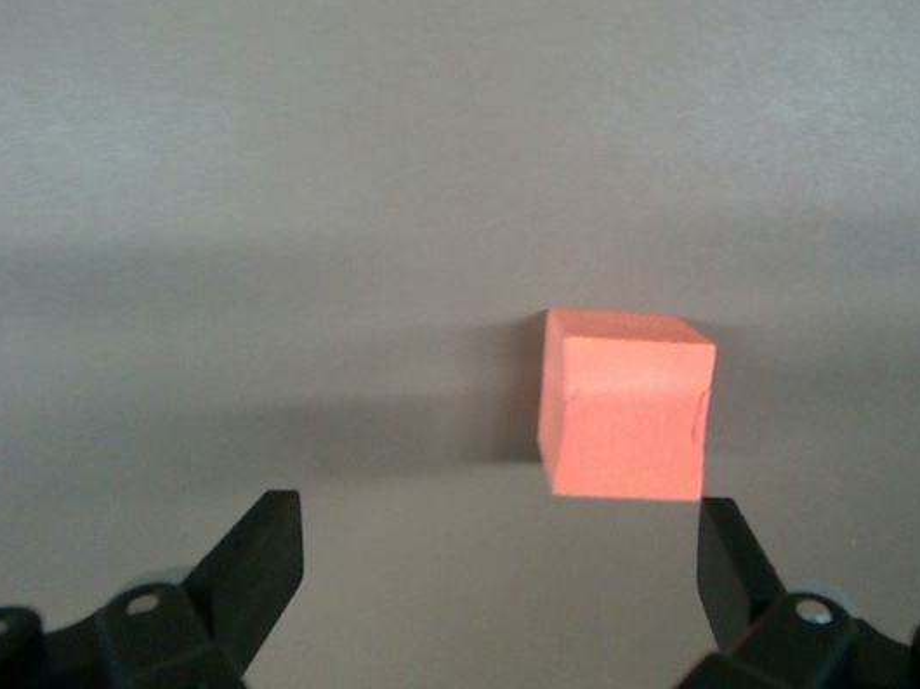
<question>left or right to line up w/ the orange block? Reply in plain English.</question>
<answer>With the gripper as reference, the orange block sits to the right.</answer>
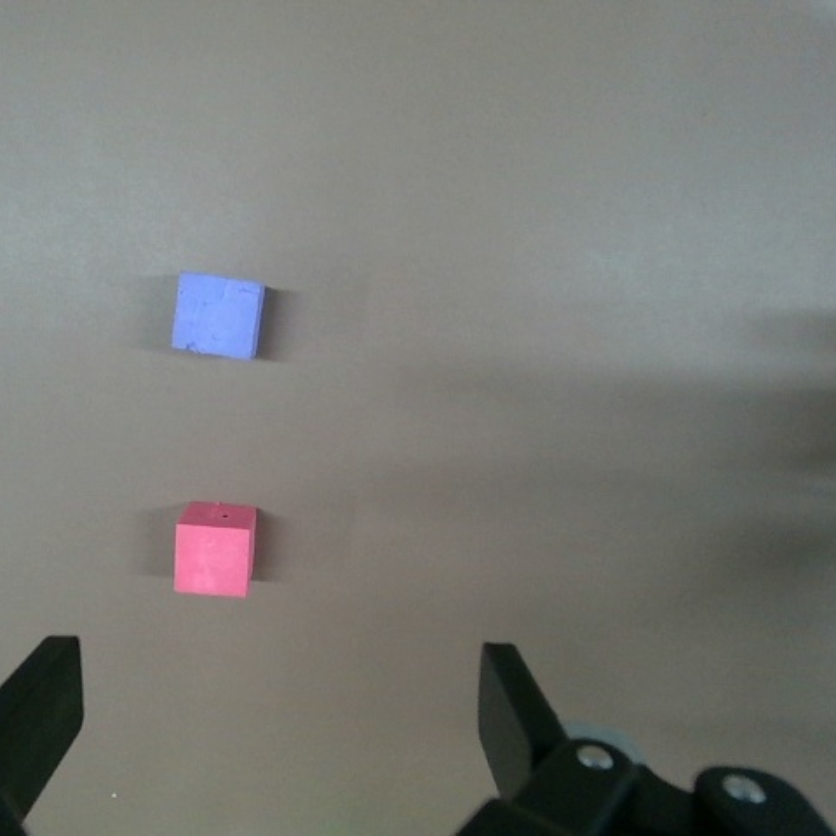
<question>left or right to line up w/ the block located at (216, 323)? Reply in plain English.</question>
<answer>With the gripper as reference, the block located at (216, 323) sits to the left.</answer>
